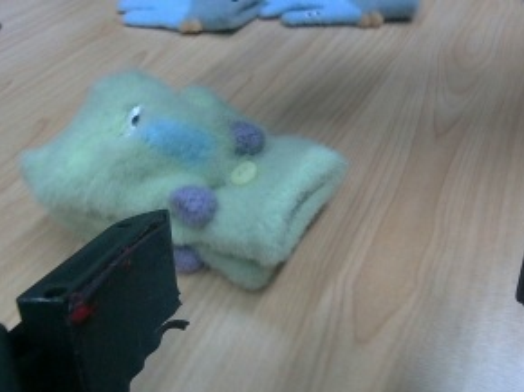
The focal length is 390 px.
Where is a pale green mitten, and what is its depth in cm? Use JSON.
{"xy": [158, 149], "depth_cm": 14.4}
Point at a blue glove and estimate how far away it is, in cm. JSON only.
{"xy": [170, 18], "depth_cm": 31.4}
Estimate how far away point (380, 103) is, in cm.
24.0
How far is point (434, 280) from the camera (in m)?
0.157
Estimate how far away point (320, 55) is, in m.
0.283
